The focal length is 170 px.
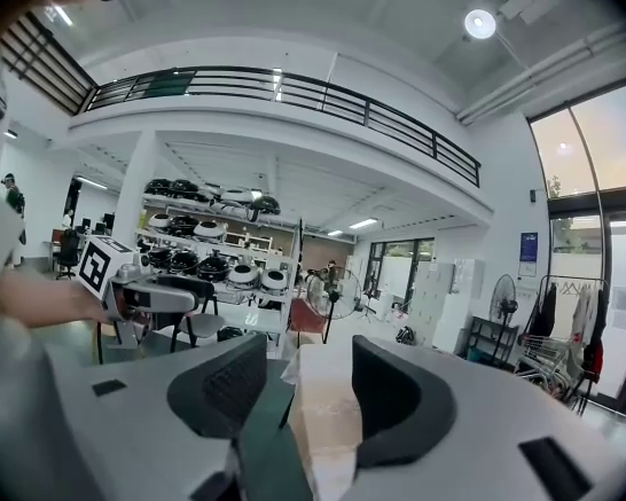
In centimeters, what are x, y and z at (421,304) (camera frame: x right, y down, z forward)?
(232.7, 114.9, 328.6)

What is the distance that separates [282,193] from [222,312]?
301.8 centimetres

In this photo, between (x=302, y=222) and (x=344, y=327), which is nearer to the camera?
(x=302, y=222)

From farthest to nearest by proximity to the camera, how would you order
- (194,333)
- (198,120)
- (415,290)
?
1. (415,290)
2. (198,120)
3. (194,333)

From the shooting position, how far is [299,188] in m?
3.583

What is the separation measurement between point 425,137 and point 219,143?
310.2 cm

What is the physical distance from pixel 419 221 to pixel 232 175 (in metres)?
4.677

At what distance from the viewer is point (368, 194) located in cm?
322.8

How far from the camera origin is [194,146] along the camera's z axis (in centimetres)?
221.3

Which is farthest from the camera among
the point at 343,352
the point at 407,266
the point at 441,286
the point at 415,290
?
the point at 407,266

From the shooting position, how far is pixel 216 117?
4.953ft

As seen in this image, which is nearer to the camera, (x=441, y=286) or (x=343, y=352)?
(x=343, y=352)

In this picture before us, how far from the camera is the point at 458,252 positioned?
9.925ft

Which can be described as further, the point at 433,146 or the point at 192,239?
the point at 433,146

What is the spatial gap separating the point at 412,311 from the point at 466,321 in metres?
1.349

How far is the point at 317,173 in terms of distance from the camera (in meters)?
2.796

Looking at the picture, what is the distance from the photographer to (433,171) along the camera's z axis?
1970 mm

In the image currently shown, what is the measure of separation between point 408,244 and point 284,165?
4.206m

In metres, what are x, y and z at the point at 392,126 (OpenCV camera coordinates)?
(1.206, -1.877, 2.179)

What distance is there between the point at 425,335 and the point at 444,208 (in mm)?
2466

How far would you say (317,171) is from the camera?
270.7 cm

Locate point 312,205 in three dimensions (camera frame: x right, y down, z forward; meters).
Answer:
(-0.015, -1.217, 4.631)

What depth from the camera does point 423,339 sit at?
9.726 ft
